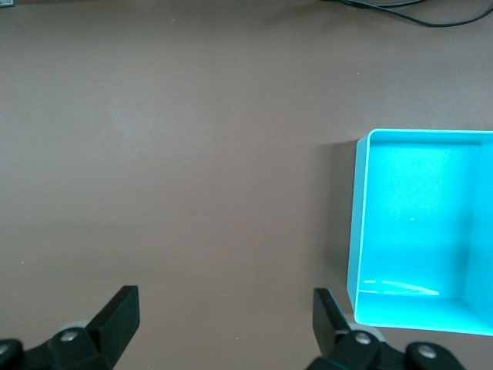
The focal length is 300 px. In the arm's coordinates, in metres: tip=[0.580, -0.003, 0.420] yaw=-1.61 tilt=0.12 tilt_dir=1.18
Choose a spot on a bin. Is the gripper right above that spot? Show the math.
Bin: at (362, 231)
Where the gripper would land: (264, 200)
Offset right in the image ≈ 0.160 m
Offset up in the image ≈ -0.038 m
Image right, in the arm's axes = (cos(yaw), sin(yaw)) = (cos(-1.61), sin(-1.61)) = (-0.039, -0.999)
Image up, in the arm's axes = (-sin(yaw), cos(yaw)) = (0.999, -0.039)
Move = offset right · image right + offset up · image up = 0.160 · (-0.039, -0.999) + (-0.038) · (0.999, -0.039) = (-0.044, -0.158) m
New position = tip + move = (0.580, -0.003) + (-0.044, -0.158) = (0.536, -0.161) m
Length of the move = √((-0.044)² + (-0.158)²) = 0.164 m
Lined up (within 0.02 m)? 0.164 ≥ 0.02, so no
